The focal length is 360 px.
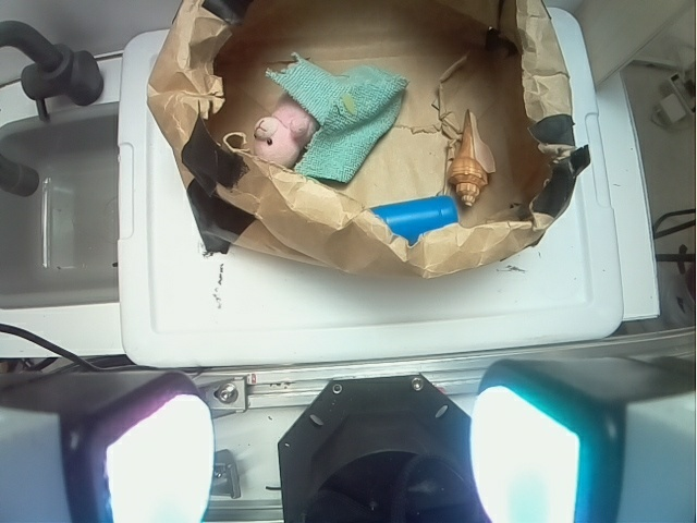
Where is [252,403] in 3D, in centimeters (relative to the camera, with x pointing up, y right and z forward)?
(-10.9, -6.3, 28.4)

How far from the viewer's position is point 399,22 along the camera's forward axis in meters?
0.288

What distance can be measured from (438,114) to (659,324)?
0.262 m

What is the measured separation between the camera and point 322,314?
28.7 cm

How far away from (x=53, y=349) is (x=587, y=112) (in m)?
0.484

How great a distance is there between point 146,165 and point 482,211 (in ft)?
0.914

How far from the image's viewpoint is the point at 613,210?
11.30 inches

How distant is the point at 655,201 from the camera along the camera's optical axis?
29.1 centimetres

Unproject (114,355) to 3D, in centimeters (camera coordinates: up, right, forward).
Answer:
(-7.4, -18.1, 29.1)

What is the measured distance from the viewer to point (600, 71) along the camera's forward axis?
26.6 centimetres

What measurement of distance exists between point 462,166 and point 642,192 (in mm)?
170

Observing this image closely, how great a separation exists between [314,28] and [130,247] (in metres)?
0.237

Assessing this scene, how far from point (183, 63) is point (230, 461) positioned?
281 mm

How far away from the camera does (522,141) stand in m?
0.279

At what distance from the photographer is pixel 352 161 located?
0.938ft

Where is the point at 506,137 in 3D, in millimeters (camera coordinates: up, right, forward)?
(106, 145, 290)

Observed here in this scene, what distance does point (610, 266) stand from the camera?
0.285 m

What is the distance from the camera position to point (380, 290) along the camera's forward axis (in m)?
0.288
